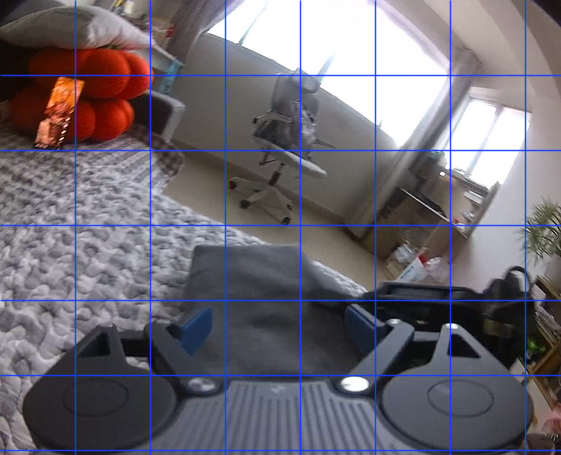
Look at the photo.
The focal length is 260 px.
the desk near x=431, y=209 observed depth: 2.00 meters
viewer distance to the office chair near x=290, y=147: 1.73 meters
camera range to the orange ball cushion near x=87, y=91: 0.40 meters
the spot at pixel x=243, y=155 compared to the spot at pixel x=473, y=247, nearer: The spot at pixel x=473, y=247
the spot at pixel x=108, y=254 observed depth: 0.24 meters
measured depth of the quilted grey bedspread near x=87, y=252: 0.23 meters
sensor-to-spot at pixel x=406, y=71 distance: 2.08 meters
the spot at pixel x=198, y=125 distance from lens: 2.10 meters
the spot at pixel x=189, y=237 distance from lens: 0.36 meters
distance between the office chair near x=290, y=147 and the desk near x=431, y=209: 1.33 meters
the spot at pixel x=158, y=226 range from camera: 0.35 meters
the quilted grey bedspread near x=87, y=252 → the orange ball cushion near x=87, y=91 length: 0.47 meters
